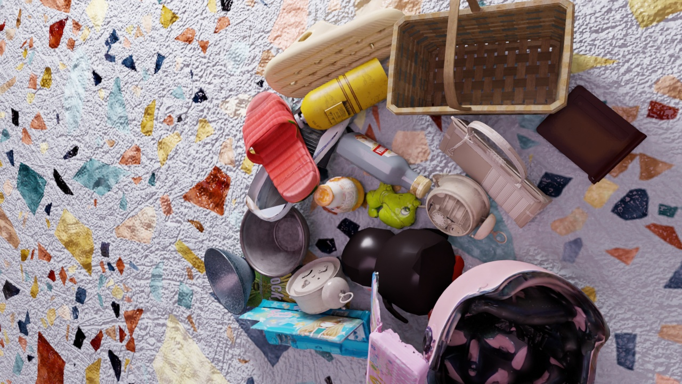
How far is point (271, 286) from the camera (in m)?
0.94
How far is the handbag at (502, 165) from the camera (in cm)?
66.6
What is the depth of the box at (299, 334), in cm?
86.1
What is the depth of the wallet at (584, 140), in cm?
69.7
